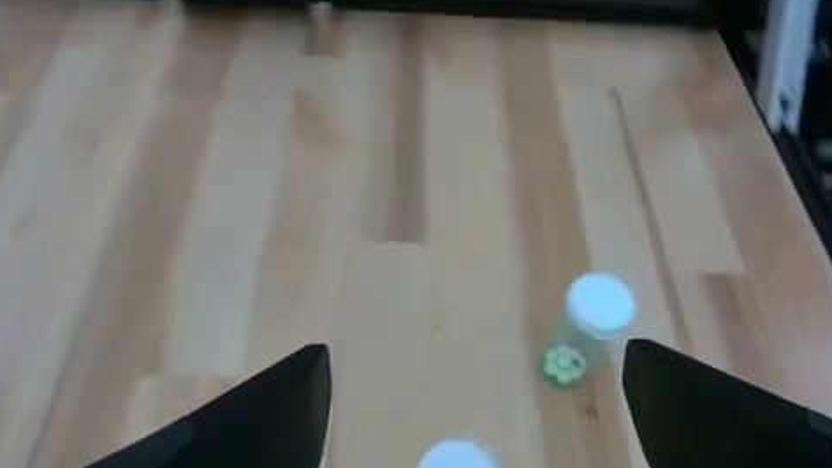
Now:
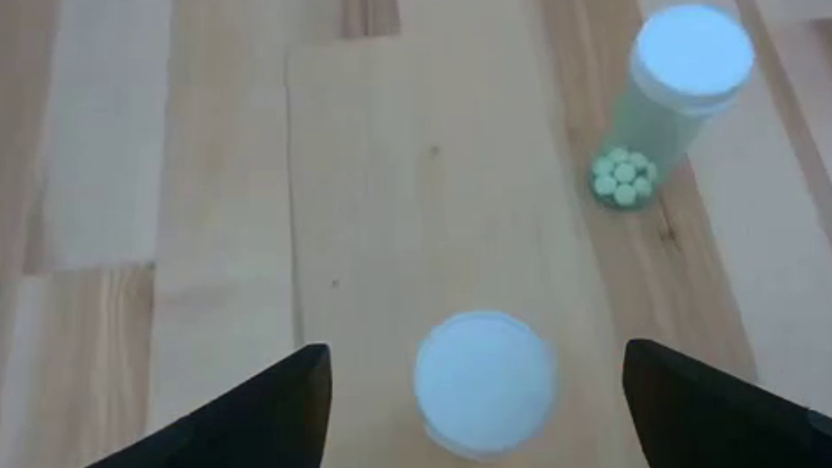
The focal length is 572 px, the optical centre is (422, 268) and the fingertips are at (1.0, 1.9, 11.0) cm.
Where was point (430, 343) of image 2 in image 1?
[430, 453]
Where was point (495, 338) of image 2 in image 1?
[468, 455]
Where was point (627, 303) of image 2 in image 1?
[557, 450]
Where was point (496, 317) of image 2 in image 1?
[470, 443]
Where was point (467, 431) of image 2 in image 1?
out of view
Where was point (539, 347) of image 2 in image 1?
[494, 467]
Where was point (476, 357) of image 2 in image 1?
[456, 464]
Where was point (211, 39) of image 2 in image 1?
[298, 221]
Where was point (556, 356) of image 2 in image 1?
out of view
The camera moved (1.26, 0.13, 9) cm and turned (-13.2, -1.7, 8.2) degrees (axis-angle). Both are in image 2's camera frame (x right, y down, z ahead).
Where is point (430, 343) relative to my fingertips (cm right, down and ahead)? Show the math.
In image 1: (430, 453)
Lens distortion: small
With the camera's turn undone = (430, 453) rotated by (13.2, 1.7, -8.2) degrees = (462, 312)
Parallax in x = 462 - 430 = 32 px
Pixels from centre = 462 - 422 = 40 px
Depth = (focal length * move right - pixels from centre * move ahead) / parallax = (572 * 1.26 - 40 * 9) / 32 = (720.72 - 360) / 32 = 360.72 / 32 = 11.3 cm
Right of the camera = (x - centre x) * depth / focal length = (430 - 422) * 11.3 / 572 = 0.2 cm
Down from the camera = (y - centre y) * depth / focal length = (343 - 268) * 11.3 / 572 = 1.5 cm
Offset = (right, down, depth) - fingertips = (0.2, 1.5, 11.3) - (1.0, 1.9, 11.0) = (-0.8, -0.4, 0.3) cm
Between the fingers? yes
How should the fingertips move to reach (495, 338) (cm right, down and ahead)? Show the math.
In image 1: (468, 455)
Lens distortion: small
With the camera's turn undone = (468, 455) rotated by (13.2, 1.7, -8.2) degrees = (499, 309)
Parallax in y = 309 - 338 = -29 px
Pixels from centre = 309 - 268 = 41 px
Depth = (focal length * move down - pixels from centre * move ahead) / parallax = (572 * 0.13 - 41 * 9) / (-29) = (74.36 - 369) / (-29) = -294.64 / (-29) = 10.2 cm
Right of the camera = (x - centre x) * depth / focal length = (495 - 422) * 10.2 / 572 = 1.3 cm
Down from the camera = (y - centre y) * depth / focal length = (338 - 268) * 10.2 / 572 = 1.2 cm
Offset = (right, down, depth) - fingertips = (1.3, 1.2, 10.2) - (1.0, 1.9, 11.0) = (0.3, -0.7, -0.8) cm
Between the fingers? yes
